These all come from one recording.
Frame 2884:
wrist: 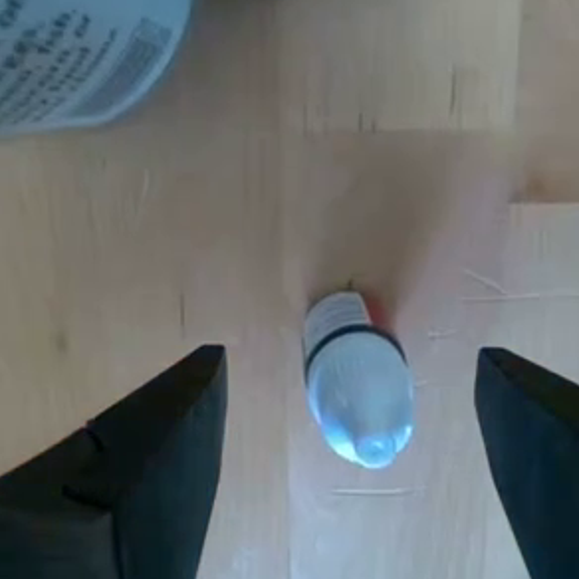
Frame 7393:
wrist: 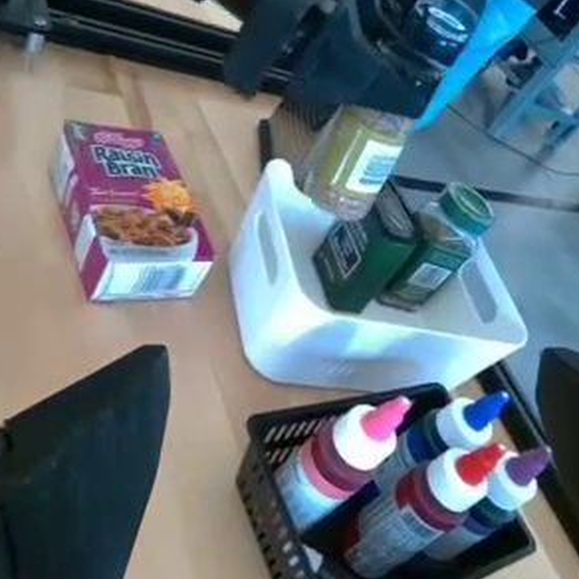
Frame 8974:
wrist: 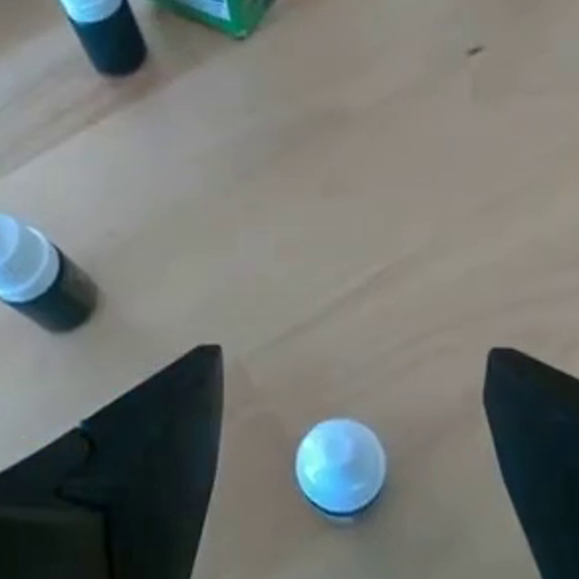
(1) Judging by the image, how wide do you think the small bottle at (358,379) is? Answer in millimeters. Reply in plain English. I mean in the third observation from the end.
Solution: Edge to edge, the small bottle at (358,379) spans 18 mm.
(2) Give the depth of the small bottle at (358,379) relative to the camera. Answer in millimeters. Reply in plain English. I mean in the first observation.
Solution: The range from the camera to the small bottle at (358,379) is 104 mm.
